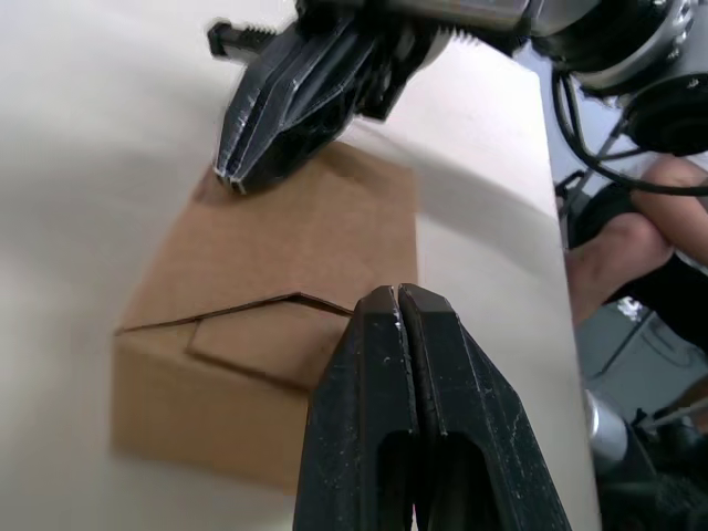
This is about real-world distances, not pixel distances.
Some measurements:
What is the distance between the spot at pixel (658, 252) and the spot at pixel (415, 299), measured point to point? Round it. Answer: 102 centimeters
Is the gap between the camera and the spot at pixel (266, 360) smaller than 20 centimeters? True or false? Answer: true
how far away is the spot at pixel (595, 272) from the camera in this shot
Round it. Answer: 92 centimeters
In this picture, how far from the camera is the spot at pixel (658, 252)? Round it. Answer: 90 centimeters
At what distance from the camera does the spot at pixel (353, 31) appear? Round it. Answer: 13 centimeters
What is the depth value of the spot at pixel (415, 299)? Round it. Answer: 8 centimeters
